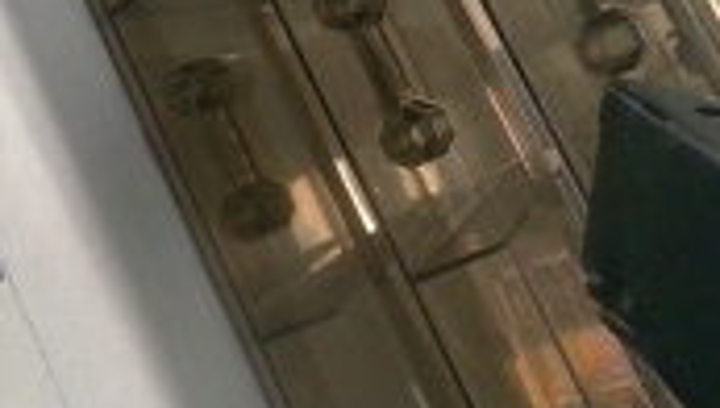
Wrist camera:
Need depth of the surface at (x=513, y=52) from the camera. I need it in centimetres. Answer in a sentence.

In camera coordinates, the surface at (x=513, y=52) has a depth of 15.1 cm.

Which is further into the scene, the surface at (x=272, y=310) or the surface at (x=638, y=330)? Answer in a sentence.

Ranking the surface at (x=272, y=310) and the surface at (x=638, y=330) by depth, the farther comes out as the surface at (x=272, y=310).

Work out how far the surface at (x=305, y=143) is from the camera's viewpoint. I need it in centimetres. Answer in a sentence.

In camera coordinates, the surface at (x=305, y=143) has a depth of 16.7 cm.

